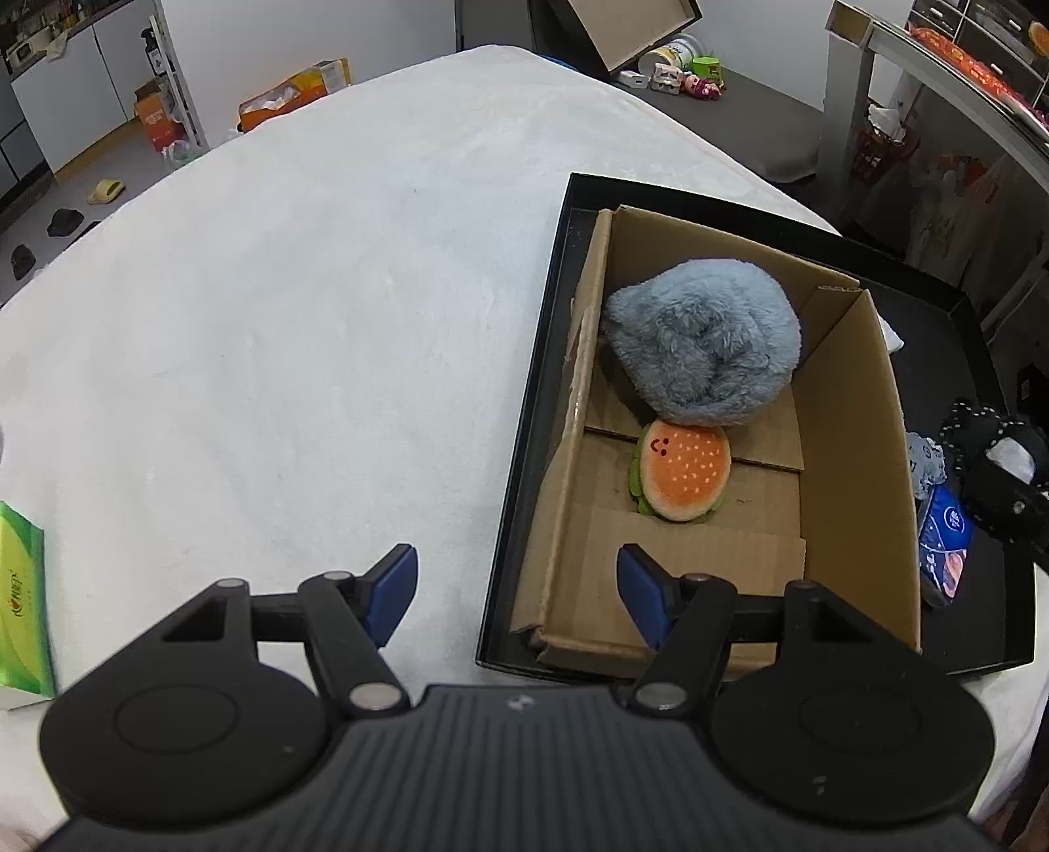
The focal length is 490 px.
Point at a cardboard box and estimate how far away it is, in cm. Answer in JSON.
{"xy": [853, 459], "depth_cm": 19.7}
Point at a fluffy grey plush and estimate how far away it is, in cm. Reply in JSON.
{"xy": [705, 348], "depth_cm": 19.6}
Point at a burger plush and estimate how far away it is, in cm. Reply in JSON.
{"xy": [682, 479], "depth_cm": 22.1}
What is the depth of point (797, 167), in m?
0.48
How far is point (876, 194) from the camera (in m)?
0.62
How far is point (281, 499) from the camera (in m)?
0.24
